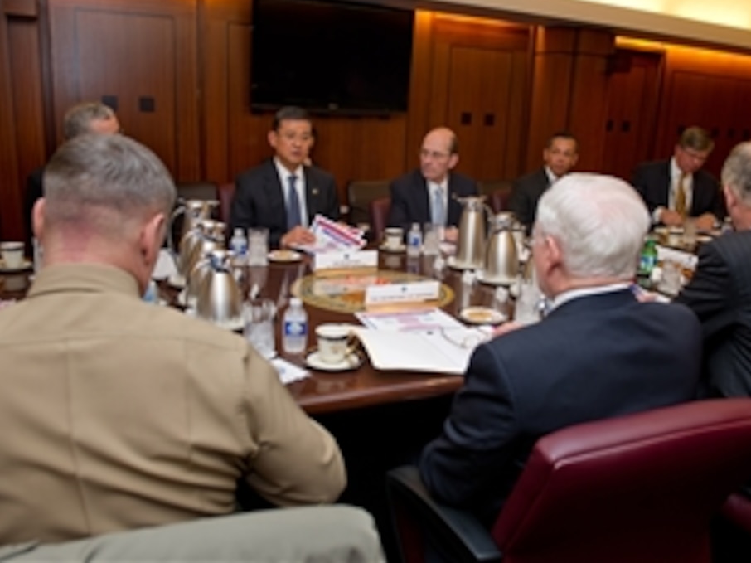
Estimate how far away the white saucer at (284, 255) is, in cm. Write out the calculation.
Edge pixels: (267, 256), (301, 256)
True size ~ 14.1 cm
Size in pixels = 301 - 267 = 34 px
Focal length ~ 680 px
Depth = focal length * true size / size in pixels = 680 * 14.1 / 34 = 282.0 cm
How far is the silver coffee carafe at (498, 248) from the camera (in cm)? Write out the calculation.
Edge pixels: (505, 211), (500, 284)
True size ~ 27.4 cm
Size in pixels = sqrt((505 - 500)**2 + (284 - 211)**2) = 73 px
Depth = focal length * true size / size in pixels = 680 * 27.4 / 73 = 255.2 cm
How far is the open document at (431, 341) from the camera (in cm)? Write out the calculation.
Edge pixels: (355, 330), (490, 338)
True size ~ 37.7 cm
Size in pixels = sqrt((490 - 355)**2 + (338 - 330)**2) = 135 px
Depth = focal length * true size / size in pixels = 680 * 37.7 / 135 = 189.9 cm
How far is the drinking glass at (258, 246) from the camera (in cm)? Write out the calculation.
Edge pixels: (258, 227), (258, 265)
True size ~ 14.8 cm
Size in pixels = 265 - 227 = 38 px
Depth = focal length * true size / size in pixels = 680 * 14.8 / 38 = 264.8 cm
